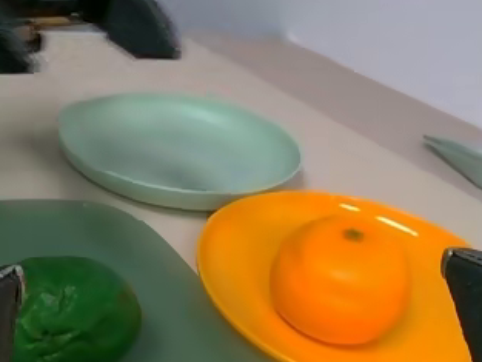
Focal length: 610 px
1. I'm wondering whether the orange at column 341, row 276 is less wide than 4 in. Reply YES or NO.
YES.
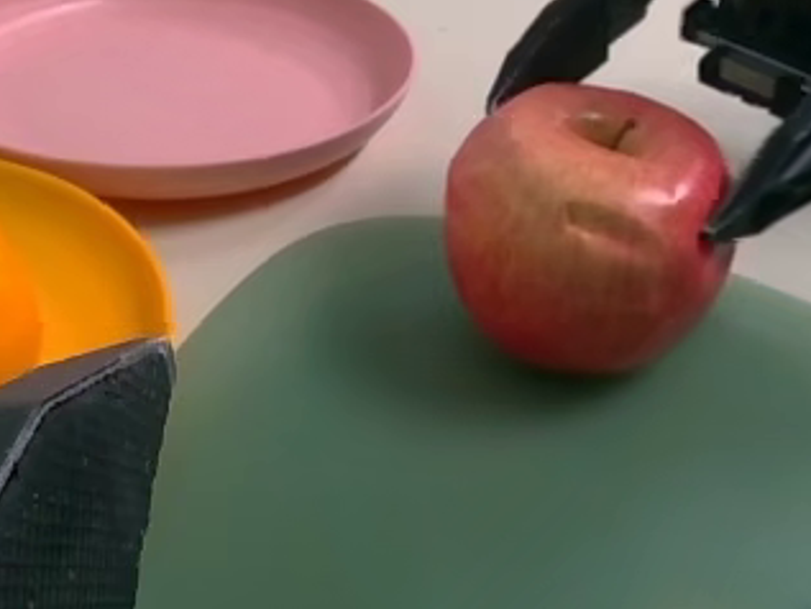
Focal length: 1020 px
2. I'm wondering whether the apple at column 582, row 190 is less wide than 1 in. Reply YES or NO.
NO.
